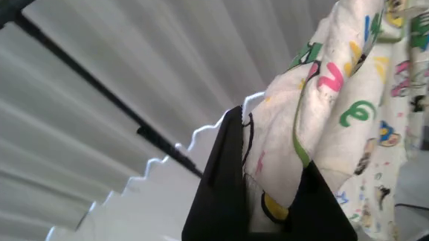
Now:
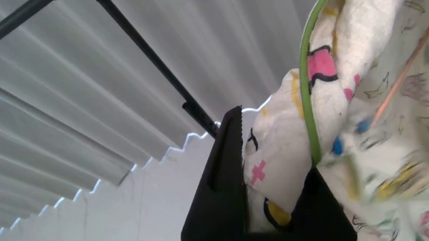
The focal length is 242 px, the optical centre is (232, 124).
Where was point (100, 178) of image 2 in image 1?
[53, 226]
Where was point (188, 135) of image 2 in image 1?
[148, 161]
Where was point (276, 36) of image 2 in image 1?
[222, 54]
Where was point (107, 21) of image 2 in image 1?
[44, 55]
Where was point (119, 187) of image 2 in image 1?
[77, 230]
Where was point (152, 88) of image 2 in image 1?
[103, 118]
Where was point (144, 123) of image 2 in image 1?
[99, 157]
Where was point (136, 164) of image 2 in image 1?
[95, 201]
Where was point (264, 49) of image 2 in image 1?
[212, 67]
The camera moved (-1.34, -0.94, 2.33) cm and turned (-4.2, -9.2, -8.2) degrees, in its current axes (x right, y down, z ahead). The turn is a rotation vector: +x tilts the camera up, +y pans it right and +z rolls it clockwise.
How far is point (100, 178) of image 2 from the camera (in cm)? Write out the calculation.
Match in image 1: (53, 226)
Lens distortion: small
Corrected for the turn = (53, 226) rotated by (4.2, 9.2, 8.2) degrees = (101, 176)
Parallax in y = 176 - 178 = -2 px, too small to triangulate
Depth by eye ≈ 168.3 cm
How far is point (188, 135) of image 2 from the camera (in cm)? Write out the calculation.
Match in image 1: (148, 161)
Lens distortion: small
Corrected for the turn = (148, 161) rotated by (4.2, 9.2, 8.2) degrees = (187, 133)
Parallax in y = 133 - 135 = -2 px, too small to triangulate
Depth by eye ≈ 167.2 cm
